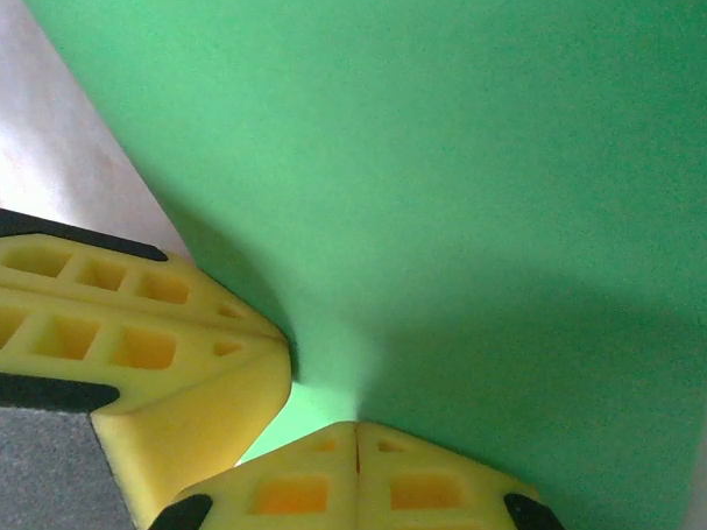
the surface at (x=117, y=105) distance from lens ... 11 cm
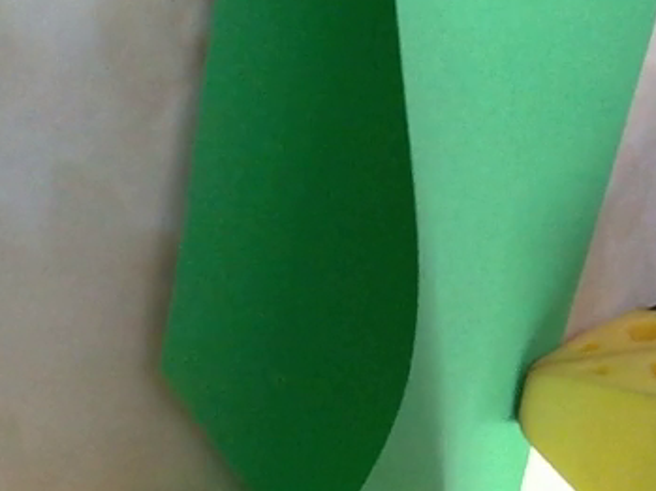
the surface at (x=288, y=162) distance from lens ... 9 cm
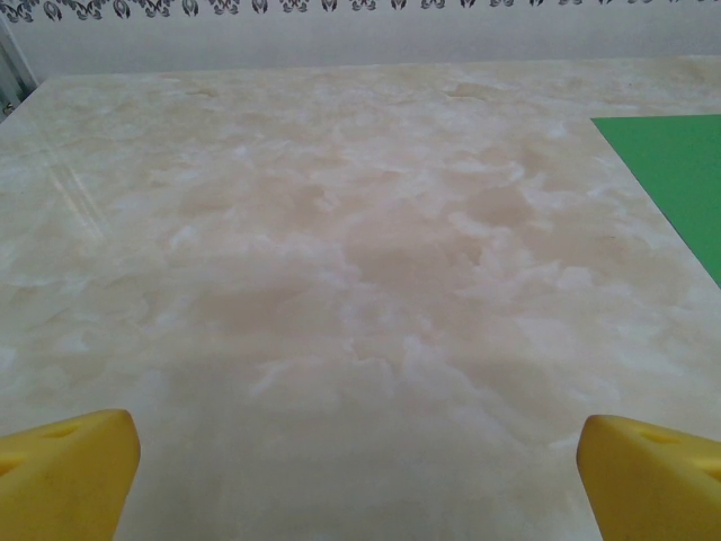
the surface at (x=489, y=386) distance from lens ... 18 cm
